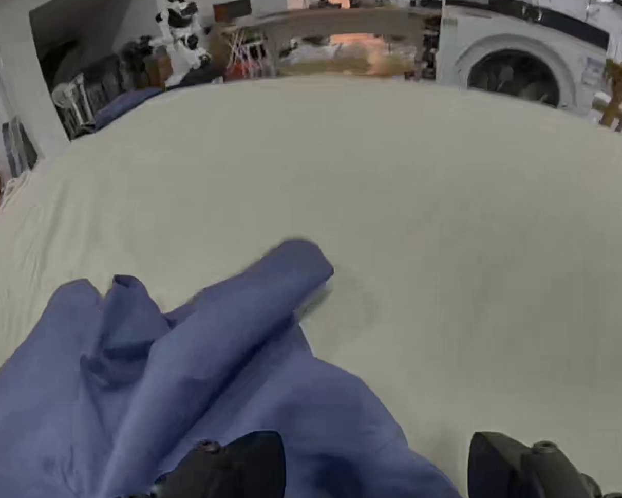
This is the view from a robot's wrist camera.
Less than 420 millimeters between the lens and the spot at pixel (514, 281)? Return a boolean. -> True
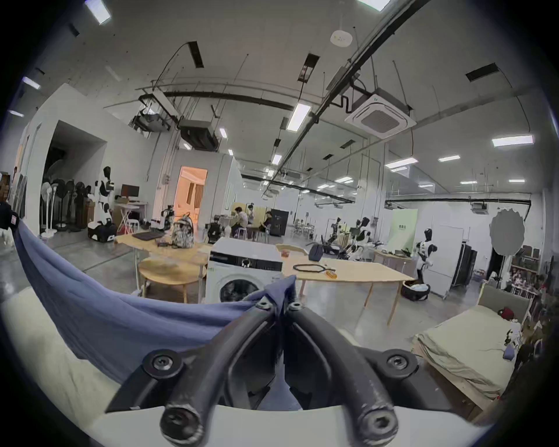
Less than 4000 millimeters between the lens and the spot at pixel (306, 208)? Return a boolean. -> False
